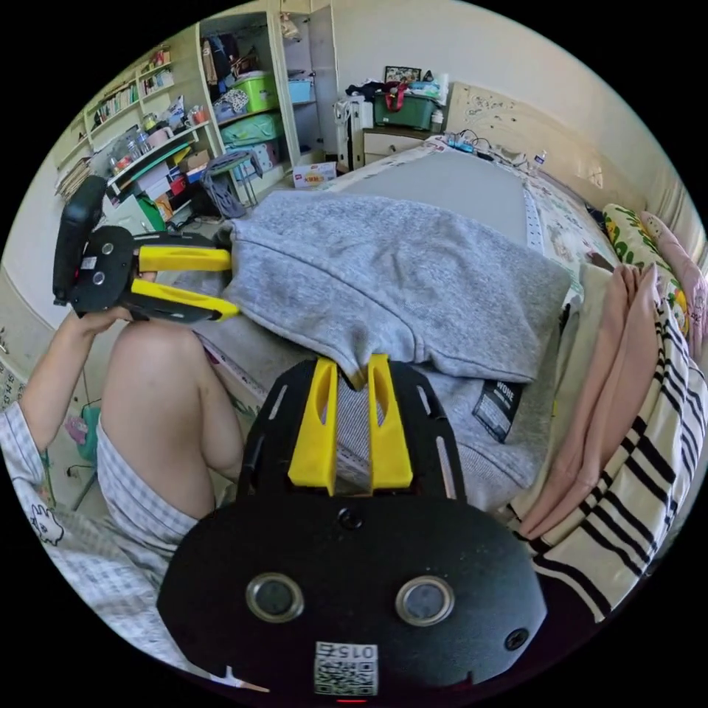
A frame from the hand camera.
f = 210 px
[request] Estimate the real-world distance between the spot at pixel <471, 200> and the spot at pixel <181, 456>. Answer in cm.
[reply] 111.4 centimeters.
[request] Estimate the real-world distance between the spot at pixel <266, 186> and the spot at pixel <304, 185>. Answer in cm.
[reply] 69.3 centimeters.
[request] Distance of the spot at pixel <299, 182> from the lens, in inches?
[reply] 82.8 inches.
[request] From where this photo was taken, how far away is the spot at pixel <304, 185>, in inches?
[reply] 84.2 inches.
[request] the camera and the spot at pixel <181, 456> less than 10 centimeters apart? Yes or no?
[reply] No.
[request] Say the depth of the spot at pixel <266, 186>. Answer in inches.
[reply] 89.4 inches.
